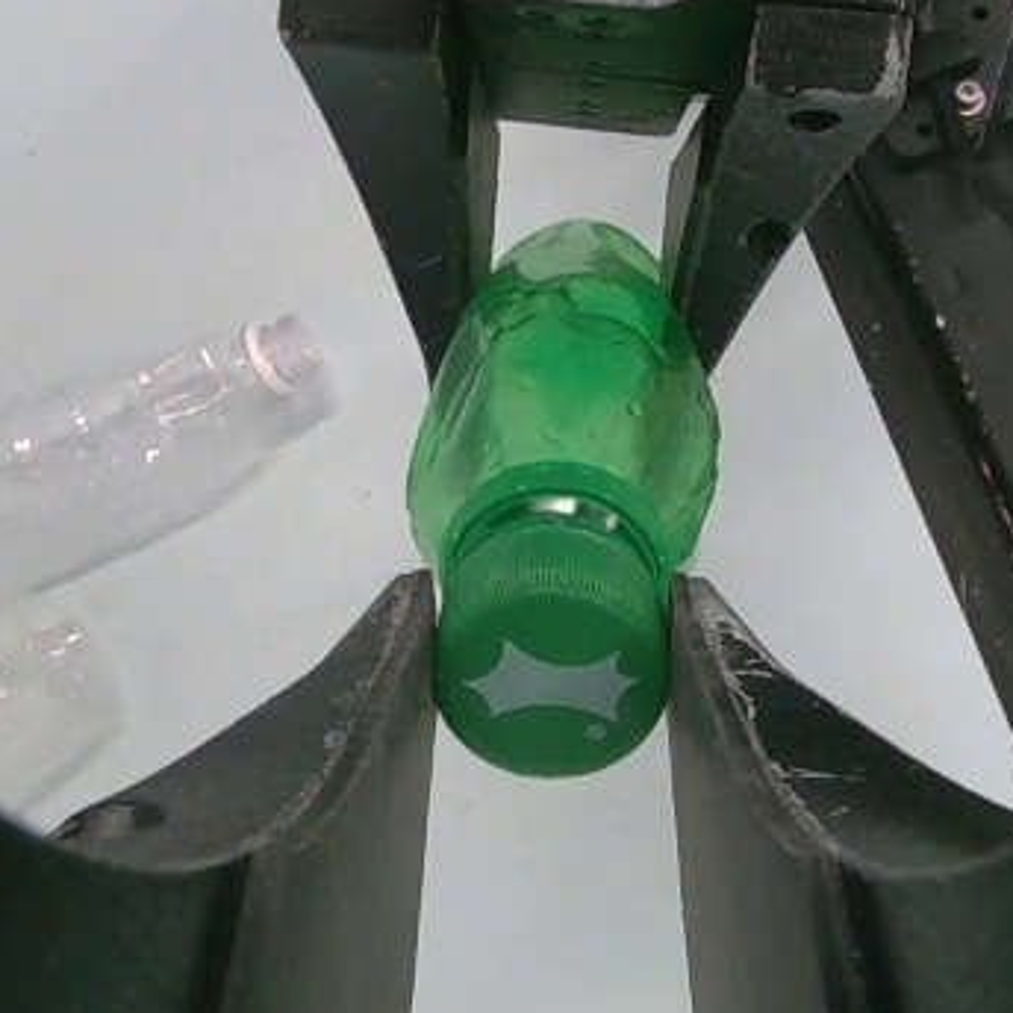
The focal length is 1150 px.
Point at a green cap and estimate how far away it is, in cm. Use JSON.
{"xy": [555, 631], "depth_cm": 14.0}
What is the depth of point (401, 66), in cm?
16.1
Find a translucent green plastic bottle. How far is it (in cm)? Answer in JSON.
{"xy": [563, 469], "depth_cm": 15.8}
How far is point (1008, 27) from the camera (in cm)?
46.2
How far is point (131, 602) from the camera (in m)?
0.503
